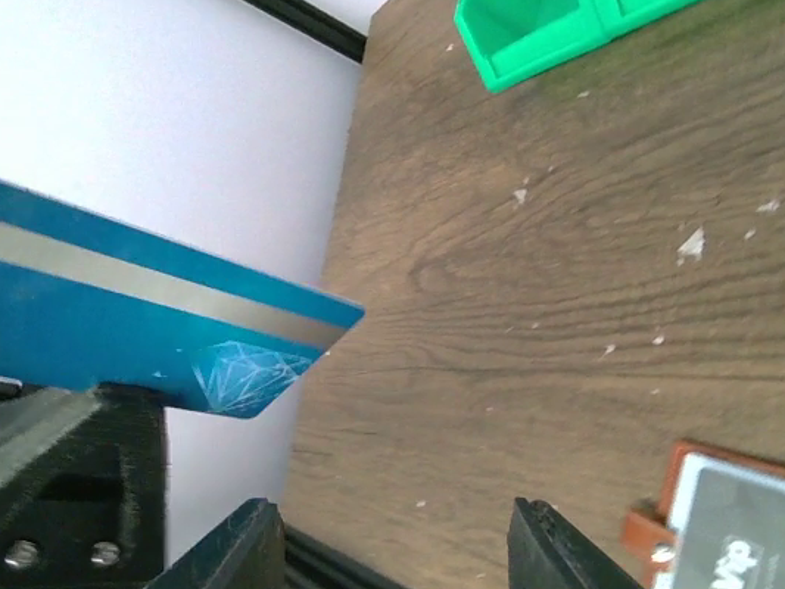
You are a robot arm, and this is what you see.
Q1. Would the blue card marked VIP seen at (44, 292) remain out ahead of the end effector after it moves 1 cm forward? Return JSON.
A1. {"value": true}

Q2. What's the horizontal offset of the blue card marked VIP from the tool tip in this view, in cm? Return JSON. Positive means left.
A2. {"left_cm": 6.3}

